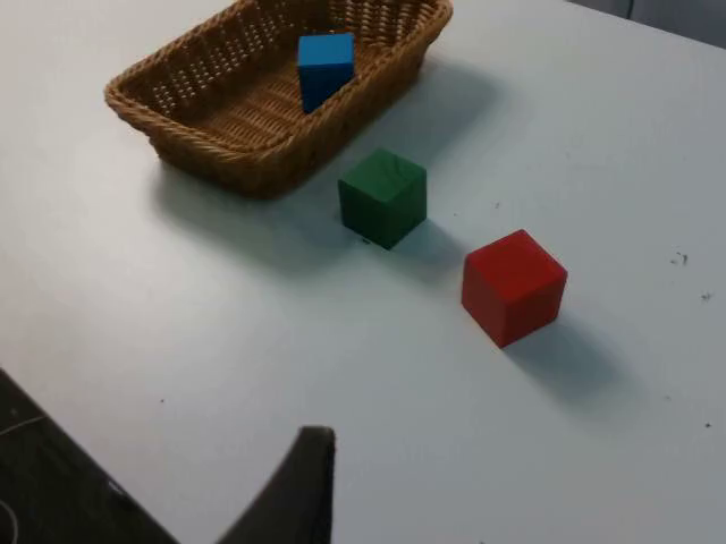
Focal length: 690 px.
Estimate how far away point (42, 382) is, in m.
0.48
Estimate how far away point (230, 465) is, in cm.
42.9
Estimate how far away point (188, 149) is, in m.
0.55
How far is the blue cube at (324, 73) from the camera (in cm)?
60.2
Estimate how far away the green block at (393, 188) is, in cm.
54.9
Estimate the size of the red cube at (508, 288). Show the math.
True span: about 7.2 cm
Opposite edges: (467, 310), (557, 263)
Span in the image = sqrt((557 - 467)^2 + (310 - 263)^2) = 102 px
